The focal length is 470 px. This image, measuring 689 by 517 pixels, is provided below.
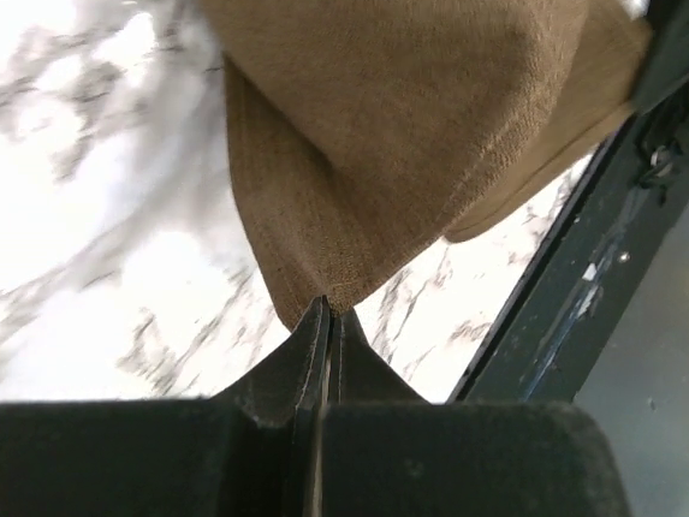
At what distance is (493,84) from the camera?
0.137 m

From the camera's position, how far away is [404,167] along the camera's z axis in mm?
154

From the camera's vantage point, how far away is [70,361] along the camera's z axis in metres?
0.237

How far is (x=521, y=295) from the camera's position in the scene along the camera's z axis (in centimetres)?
38.4

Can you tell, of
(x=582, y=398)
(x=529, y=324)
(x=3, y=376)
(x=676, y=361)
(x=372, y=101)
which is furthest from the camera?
(x=676, y=361)

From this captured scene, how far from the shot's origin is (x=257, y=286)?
0.277 metres

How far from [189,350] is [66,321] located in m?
0.062

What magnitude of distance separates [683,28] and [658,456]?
520 millimetres

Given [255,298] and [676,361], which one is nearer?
[255,298]

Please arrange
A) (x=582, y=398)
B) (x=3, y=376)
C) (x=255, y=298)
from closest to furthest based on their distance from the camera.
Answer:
1. (x=3, y=376)
2. (x=255, y=298)
3. (x=582, y=398)

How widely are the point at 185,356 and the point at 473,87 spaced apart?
0.206 m

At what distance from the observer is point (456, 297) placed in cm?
35.1

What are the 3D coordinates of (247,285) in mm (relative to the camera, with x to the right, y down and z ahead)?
(-56, 16, 273)

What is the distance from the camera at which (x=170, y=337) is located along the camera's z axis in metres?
0.258

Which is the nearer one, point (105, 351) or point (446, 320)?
point (105, 351)

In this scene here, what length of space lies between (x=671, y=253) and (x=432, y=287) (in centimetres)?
31.1

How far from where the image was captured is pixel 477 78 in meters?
0.139

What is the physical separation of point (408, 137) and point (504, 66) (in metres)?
0.036

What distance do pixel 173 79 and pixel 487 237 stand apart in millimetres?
239

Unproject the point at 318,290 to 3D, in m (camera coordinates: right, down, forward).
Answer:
(-0.009, 0.010, 0.155)

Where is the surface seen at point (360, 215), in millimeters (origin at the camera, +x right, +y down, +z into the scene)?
(5, -15, 161)

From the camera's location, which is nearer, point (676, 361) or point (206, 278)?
point (206, 278)

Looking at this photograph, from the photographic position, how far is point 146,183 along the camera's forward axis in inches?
9.43
